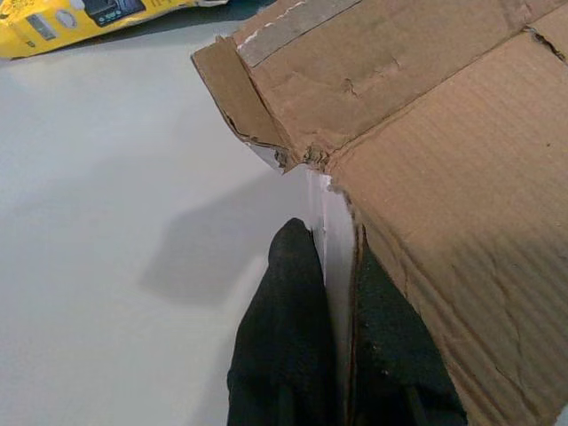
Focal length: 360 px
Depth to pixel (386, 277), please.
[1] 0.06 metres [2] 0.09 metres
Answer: 2
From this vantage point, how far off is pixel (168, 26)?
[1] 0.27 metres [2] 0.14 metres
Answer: 1
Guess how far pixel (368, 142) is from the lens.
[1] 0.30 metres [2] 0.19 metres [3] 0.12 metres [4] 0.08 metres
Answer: 3
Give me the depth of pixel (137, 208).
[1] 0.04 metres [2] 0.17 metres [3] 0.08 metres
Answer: 2
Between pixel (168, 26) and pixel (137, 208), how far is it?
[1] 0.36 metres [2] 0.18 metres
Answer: 2
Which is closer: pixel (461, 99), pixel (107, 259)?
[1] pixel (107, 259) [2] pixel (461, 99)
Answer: 2
